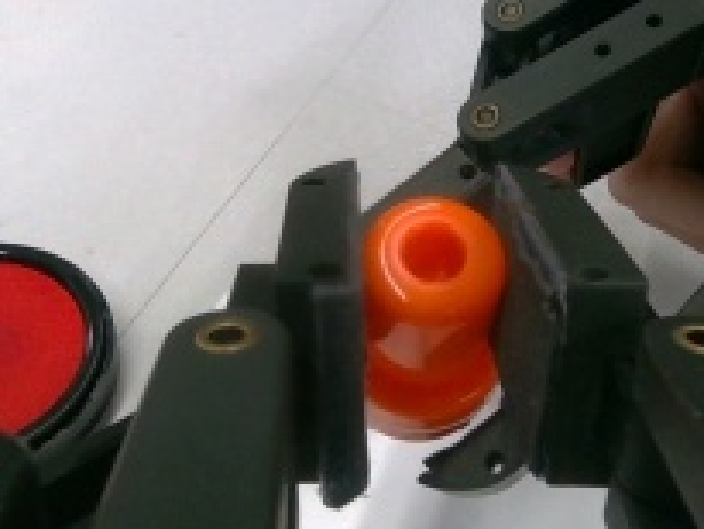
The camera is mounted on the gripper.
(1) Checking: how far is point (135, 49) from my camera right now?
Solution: about 28.5 cm
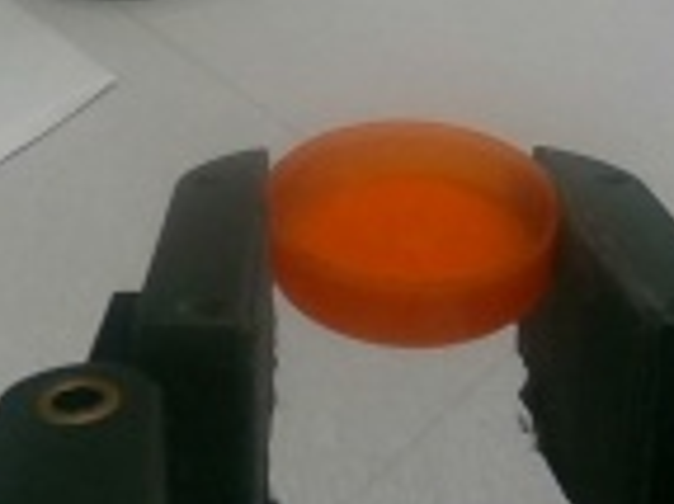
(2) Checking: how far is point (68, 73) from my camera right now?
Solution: about 22.5 cm
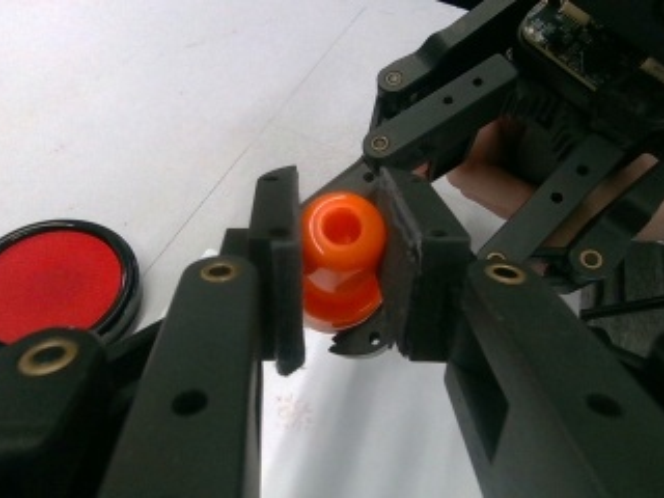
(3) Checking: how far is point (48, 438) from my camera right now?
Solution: about 4.5 cm
